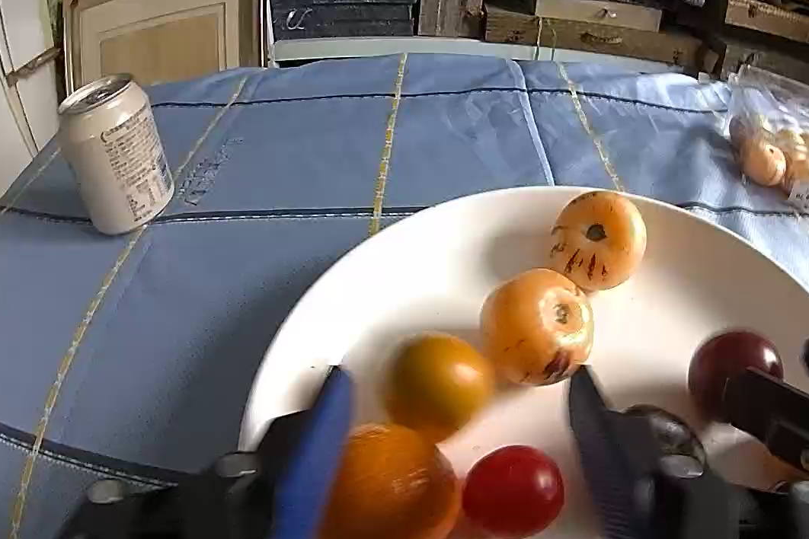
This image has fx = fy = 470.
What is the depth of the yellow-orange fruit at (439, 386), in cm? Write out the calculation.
Real size: about 3.4 cm
Edge pixels: (392, 363), (484, 409)
Size in the image = sqrt((484 - 392)^2 + (409 - 363)^2) = 103 px
Distance = focal length * real size / size in the image = 470 * 3.4 / 103 = 15.5 cm
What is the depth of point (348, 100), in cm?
38.0
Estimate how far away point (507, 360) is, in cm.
16.2
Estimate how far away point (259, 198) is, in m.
0.276
